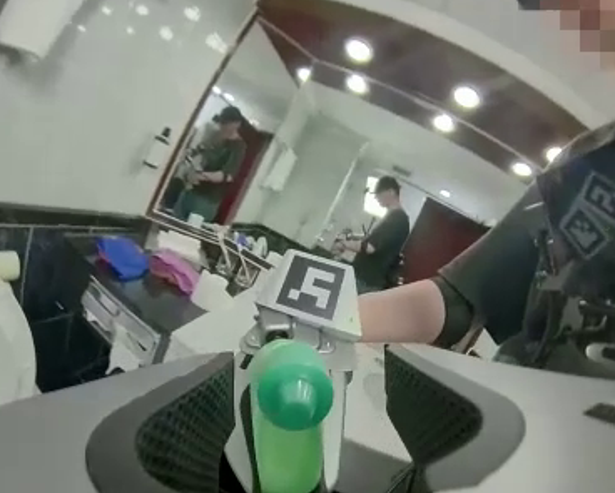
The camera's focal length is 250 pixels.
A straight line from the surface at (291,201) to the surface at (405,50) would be 1824 millimeters long.
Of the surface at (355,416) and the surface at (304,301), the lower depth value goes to the surface at (304,301).
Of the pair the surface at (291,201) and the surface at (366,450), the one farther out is the surface at (291,201).
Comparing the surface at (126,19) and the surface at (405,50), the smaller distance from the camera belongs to the surface at (126,19).
